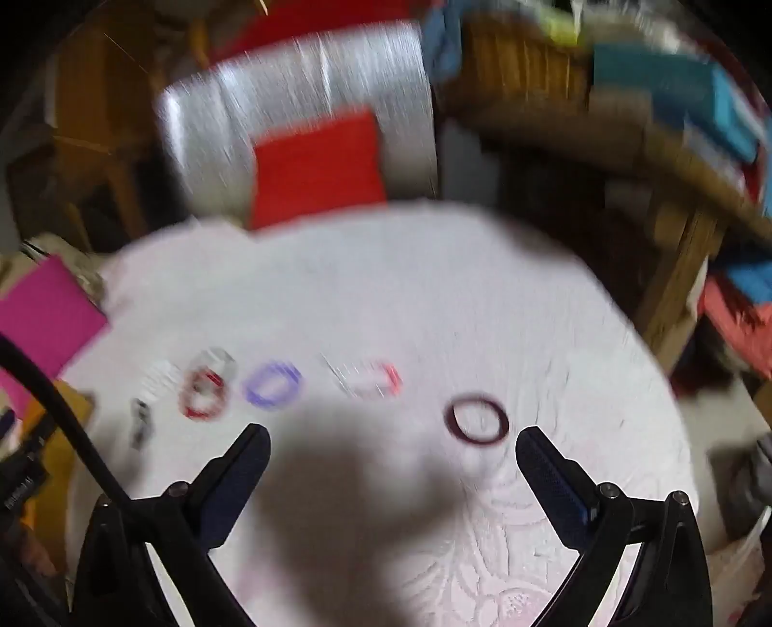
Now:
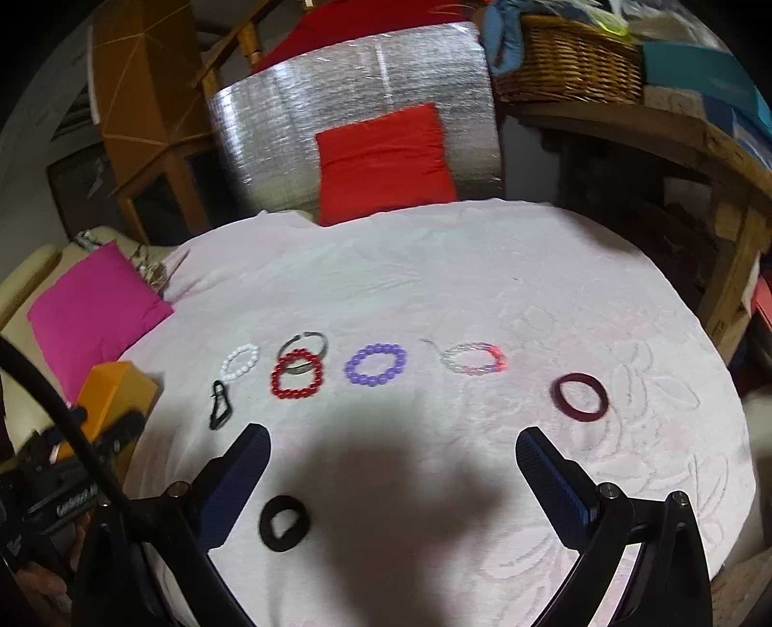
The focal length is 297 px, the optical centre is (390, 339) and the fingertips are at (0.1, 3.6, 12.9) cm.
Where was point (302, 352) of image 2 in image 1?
[210, 372]
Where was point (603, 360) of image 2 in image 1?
[510, 380]
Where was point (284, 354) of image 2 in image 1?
[194, 374]
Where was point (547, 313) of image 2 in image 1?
[453, 331]
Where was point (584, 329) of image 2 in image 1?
[491, 347]
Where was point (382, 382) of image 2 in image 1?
[278, 406]
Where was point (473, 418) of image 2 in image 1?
[360, 444]
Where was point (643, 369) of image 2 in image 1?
[557, 387]
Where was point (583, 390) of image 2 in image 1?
[480, 412]
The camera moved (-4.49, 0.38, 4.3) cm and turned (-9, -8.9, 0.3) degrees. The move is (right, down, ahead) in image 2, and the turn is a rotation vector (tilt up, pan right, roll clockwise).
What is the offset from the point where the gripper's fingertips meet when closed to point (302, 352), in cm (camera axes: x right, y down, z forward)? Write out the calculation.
Same point in image 1: (210, 372)
Lens distortion: too large to triangulate
Depth ≈ 31.2 cm
Right of the camera ≈ -9.5 cm
Down from the camera ≈ 1.4 cm
From the fingertips = (right, down, depth) − fingertips = (-9.5, 1.4, 31.2) − (0.1, 3.6, 12.9) = (-9.6, -2.2, 18.3) cm
Between the fingers? no
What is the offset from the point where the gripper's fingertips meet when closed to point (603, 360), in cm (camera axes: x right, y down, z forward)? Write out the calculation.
Same point in image 1: (510, 380)
Lens distortion: too large to triangulate
Depth ≈ 23.3 cm
Right of the camera ≈ 20.6 cm
Down from the camera ≈ 2.1 cm
From the fingertips = (right, down, depth) − fingertips = (20.6, 2.1, 23.3) − (0.1, 3.6, 12.9) = (20.5, -1.5, 10.4) cm
Between the fingers? no
